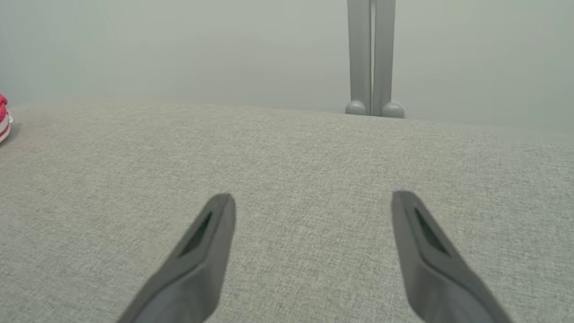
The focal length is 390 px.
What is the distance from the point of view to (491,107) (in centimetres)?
63.5

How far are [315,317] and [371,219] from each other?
0.077m

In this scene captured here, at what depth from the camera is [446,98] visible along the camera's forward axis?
0.654 metres

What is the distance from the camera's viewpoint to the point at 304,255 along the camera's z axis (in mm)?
221

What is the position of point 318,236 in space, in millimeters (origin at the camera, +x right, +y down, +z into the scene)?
(19, 45, 234)

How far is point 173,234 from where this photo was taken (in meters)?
0.251

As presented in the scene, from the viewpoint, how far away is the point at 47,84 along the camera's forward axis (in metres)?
0.983

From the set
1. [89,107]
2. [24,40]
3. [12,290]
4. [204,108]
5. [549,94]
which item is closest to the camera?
[12,290]

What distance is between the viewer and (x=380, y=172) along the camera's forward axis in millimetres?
286

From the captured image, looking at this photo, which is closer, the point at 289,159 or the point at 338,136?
the point at 289,159

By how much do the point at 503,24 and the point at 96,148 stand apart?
1.854ft

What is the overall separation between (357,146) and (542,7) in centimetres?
41.7

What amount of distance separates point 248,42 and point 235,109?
33.1 centimetres

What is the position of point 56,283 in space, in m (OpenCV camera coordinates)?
(-0.135, 0.072, 0.229)

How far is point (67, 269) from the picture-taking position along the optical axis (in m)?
0.237

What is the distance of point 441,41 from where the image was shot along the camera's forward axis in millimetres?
610

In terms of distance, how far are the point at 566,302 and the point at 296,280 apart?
0.431 feet

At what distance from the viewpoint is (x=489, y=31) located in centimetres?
57.7

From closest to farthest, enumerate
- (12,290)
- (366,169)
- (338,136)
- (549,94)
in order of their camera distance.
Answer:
(12,290) < (366,169) < (338,136) < (549,94)

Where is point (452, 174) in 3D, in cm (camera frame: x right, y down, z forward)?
(11.9, 1.0, 27.7)

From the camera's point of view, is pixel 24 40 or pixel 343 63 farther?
pixel 24 40

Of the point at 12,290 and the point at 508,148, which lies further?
the point at 508,148

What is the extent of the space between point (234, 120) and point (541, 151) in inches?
11.00
